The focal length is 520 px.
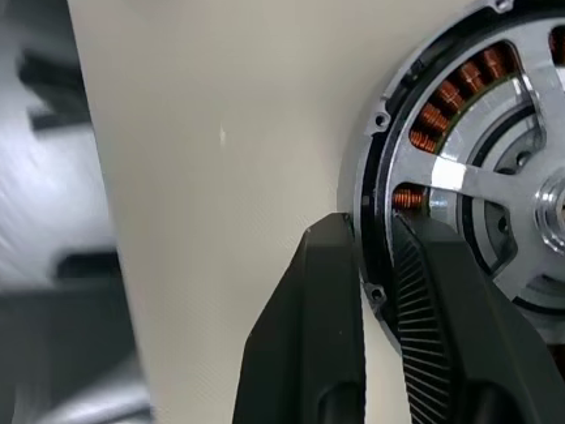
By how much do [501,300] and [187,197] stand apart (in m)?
0.085

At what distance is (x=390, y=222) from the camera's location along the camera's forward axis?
0.337 ft

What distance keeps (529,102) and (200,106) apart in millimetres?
77

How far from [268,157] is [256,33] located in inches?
1.26

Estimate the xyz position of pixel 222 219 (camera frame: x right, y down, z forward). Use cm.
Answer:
(-1.5, 0.2, 13.1)

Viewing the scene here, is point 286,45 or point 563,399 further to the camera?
point 286,45

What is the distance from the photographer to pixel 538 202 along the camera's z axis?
0.317 feet

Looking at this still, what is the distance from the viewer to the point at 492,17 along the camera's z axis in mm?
102

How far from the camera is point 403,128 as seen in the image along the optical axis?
0.101 metres

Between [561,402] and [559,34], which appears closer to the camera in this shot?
[561,402]

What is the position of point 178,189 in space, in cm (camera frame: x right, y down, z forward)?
(-2.6, -0.6, 13.2)

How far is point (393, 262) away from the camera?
0.097m

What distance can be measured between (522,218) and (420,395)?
45 mm

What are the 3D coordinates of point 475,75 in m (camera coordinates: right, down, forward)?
(0.040, -0.028, 0.102)

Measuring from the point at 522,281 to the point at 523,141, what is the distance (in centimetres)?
2.8

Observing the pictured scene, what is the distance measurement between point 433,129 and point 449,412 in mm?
61

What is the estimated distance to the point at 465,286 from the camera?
68mm

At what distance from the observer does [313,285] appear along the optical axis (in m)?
0.070

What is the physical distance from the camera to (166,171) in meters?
0.132

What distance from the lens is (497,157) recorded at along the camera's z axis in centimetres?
10.2
